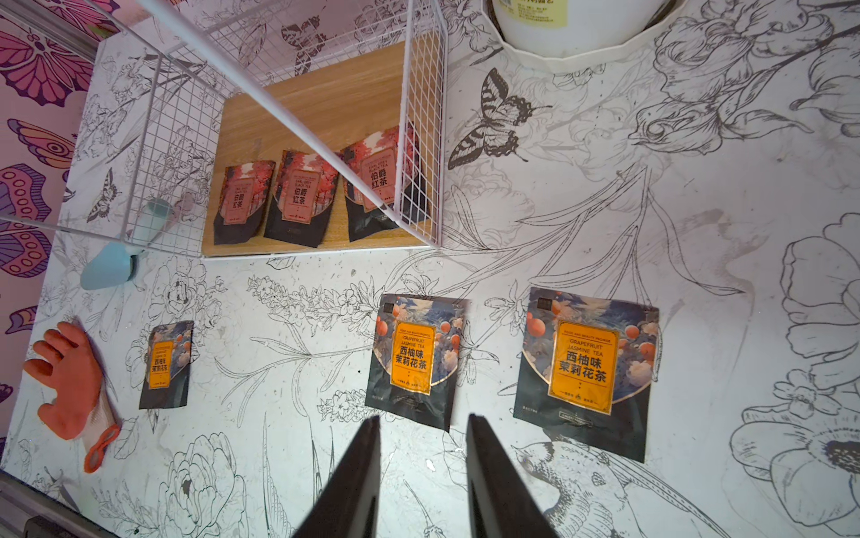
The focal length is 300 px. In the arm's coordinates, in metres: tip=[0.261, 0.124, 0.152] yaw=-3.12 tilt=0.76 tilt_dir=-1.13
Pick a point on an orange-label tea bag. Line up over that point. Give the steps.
Orange-label tea bag: pixel (413, 337)
Where the gripper would land: (495, 378)
Error right in the picture ≈ -0.065 m
Error up in the picture ≈ 0.028 m
Picture right, in the arm's axes = (cos(yaw), sin(yaw)) = (cos(-3.12), sin(-3.12)) = (-1.000, -0.022)
Picture up, in the arm's axes = (-sin(yaw), cos(yaw)) = (0.022, -1.000)
Move = error right × picture right + error up × picture up = -0.065 × (-1.000, -0.022) + 0.028 × (0.022, -1.000) = (0.066, -0.027) m
Target = tip + move = (0.261, 0.124) + (0.066, -0.027) = (0.327, 0.097) m
Length of the move = √(0.066² + (-0.027)²) = 0.071 m
Lined up already (within 0.02 m)? 0.071 ≥ 0.02, so no
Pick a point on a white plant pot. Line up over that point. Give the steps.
White plant pot: pixel (598, 36)
Where the gripper would land: (495, 378)
Error right in the picture ≈ 0.088 m
Error up in the picture ≈ 0.222 m
Picture right, in the arm's axes = (cos(yaw), sin(yaw)) = (cos(-3.12), sin(-3.12)) = (-1.000, -0.022)
Picture up, in the arm's axes = (-sin(yaw), cos(yaw)) = (0.022, -1.000)
Move = error right × picture right + error up × picture up = 0.088 × (-1.000, -0.022) + 0.222 × (0.022, -1.000) = (-0.083, -0.224) m
Target = tip + move = (0.261, 0.124) + (-0.083, -0.224) = (0.178, -0.100) m
Length of the move = √((-0.083)² + (-0.224)²) = 0.239 m
Lined up already (within 0.02 m)? 0.239 ≥ 0.02, so no
